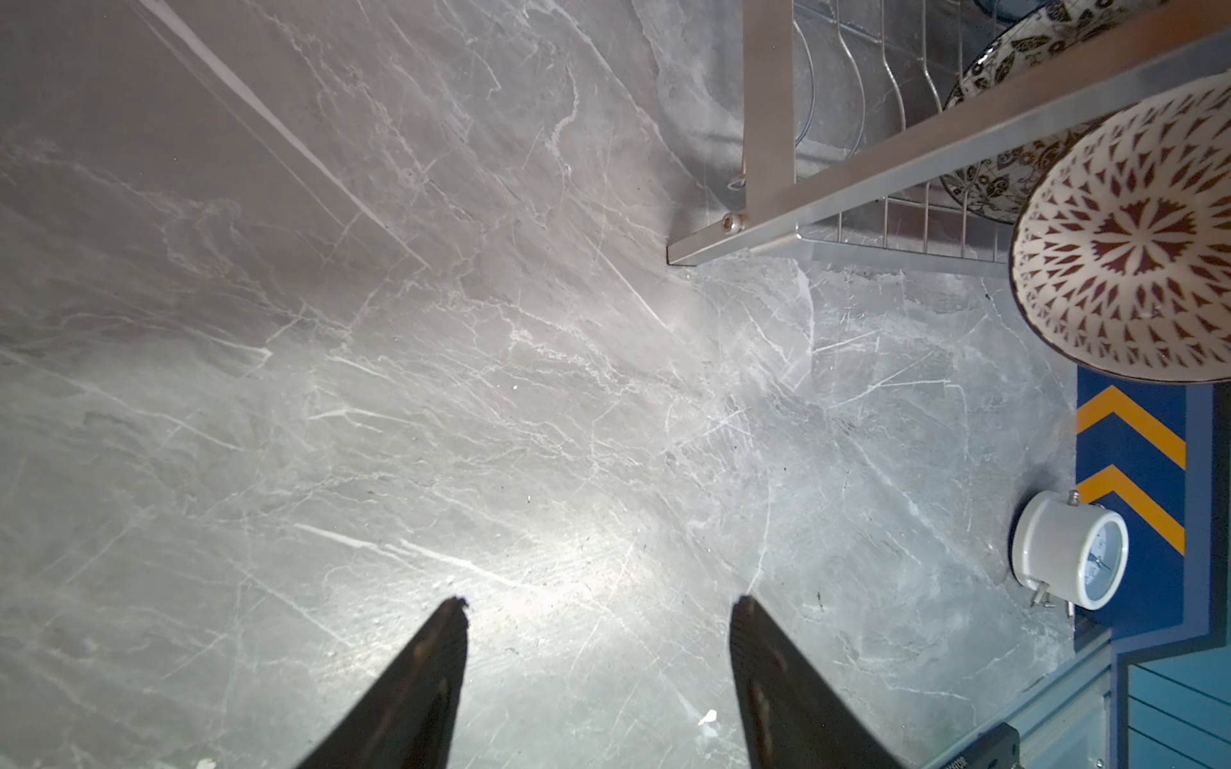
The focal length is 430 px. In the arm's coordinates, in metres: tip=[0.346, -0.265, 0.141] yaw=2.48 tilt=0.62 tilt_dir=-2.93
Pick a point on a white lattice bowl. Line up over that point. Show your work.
White lattice bowl: pixel (1096, 308)
Where the gripper would land: (495, 487)
Offset right in the image ≈ 0.277 m
Offset up in the image ≈ 0.081 m
Image right, in the arm's axes = (cos(yaw), sin(yaw)) = (cos(2.48), sin(2.48)) = (-0.789, 0.614)
Image up, in the arm's axes = (-sin(yaw), cos(yaw)) = (-0.614, -0.789)
Move = offset right × image right + offset up × image up = 0.277 × (-0.789, 0.614) + 0.081 × (-0.614, -0.789) = (-0.268, 0.106) m
Target = tip + move = (0.346, -0.265) + (-0.268, 0.106) = (0.078, -0.159) m
Length of the move = √((-0.268)² + 0.106²) = 0.288 m
Lined up before the move (within 0.02 m)? 0.288 ≥ 0.02, so no
